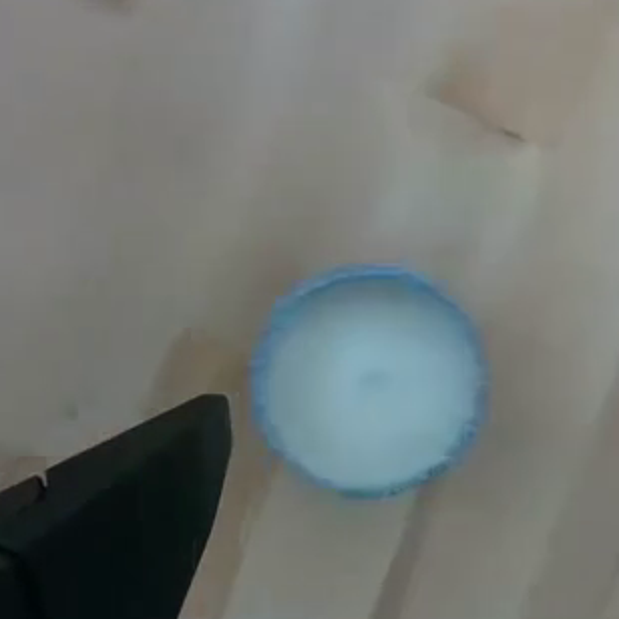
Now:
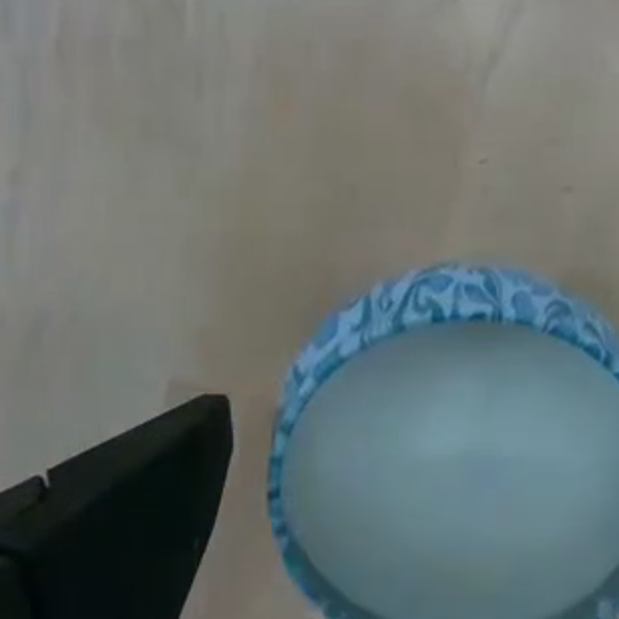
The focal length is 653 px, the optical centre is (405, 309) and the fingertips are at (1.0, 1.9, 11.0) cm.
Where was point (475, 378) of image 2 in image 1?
[381, 315]
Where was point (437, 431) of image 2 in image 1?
[357, 347]
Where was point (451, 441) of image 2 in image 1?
[365, 352]
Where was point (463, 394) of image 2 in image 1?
[372, 325]
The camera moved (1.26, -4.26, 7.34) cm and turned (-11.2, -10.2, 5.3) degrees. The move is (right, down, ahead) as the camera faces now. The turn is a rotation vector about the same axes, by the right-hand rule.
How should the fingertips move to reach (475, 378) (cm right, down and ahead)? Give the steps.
In image 1: (381, 315)
Lens distortion: small
With the camera's turn undone = (381, 315) rotated by (11.2, 10.2, -5.3) degrees = (493, 182)
Shift in y = 182 − 378 = -196 px
Pixels from centre = 182 − 309 = -127 px
Depth = (focal length × move down − pixels from centre × move ahead) ÷ shift = (653 × (-4.26) − (-127) × 7.34) ÷ (-196) = (-2781.78 − (-932.18)) ÷ (-196) = -1849.6 ÷ (-196) = 9.4 cm
Right of the camera = (x − centre x) × depth ÷ focal length = (475 − 405) × 9.4 ÷ 653 = 1.0 cm
Down from the camera = (y − centre y) × depth ÷ focal length = (378 − 309) × 9.4 ÷ 653 = 1.0 cm
From the fingertips = (right, down, depth) − fingertips = (1.0, 1.0, 9.4) − (1.0, 1.9, 11.0) = (0.0, -0.9, -1.6) cm
Between the fingers? maybe
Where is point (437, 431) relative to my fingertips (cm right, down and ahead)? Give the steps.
In image 1: (357, 347)
Lens distortion: small
With the camera's turn undone = (357, 347) rotated by (11.2, 10.2, -5.3) degrees = (472, 217)
Shift in y = 217 − 431 = -214 px
Pixels from centre = 217 − 309 = -92 px
Depth = (focal length × move down − pixels from centre × move ahead) ÷ shift = (653 × (-4.26) − (-92) × 7.34) ÷ (-214) = (-2781.78 − (-675.28)) ÷ (-214) = -2106.5 ÷ (-214) = 9.8 cm
Right of the camera = (x − centre x) × depth ÷ focal length = (437 − 405) × 9.8 ÷ 653 = 0.5 cm
Down from the camera = (y − centre y) × depth ÷ focal length = (431 − 309) × 9.8 ÷ 653 = 1.8 cm
From the fingertips = (right, down, depth) − fingertips = (0.5, 1.8, 9.8) − (1.0, 1.9, 11.0) = (-0.5, -0.1, -1.2) cm
Between the fingers? yes
